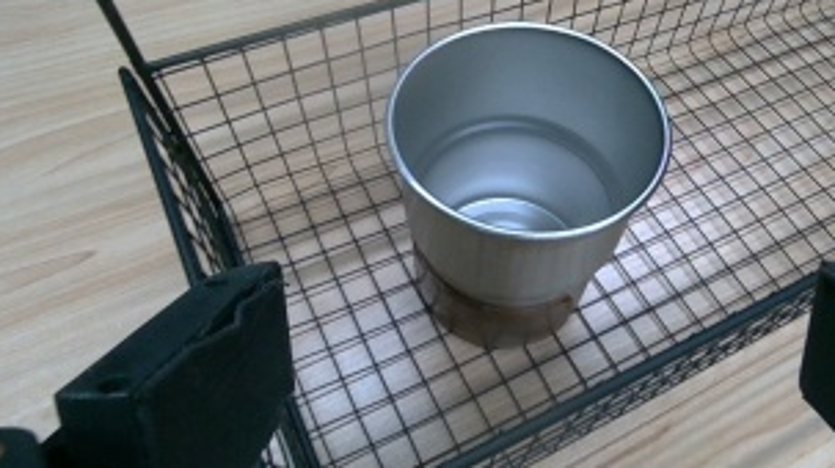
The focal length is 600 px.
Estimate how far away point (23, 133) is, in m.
0.256
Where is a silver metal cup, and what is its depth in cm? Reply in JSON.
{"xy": [527, 172], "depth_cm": 23.6}
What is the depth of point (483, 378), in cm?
21.5
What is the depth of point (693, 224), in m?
0.253
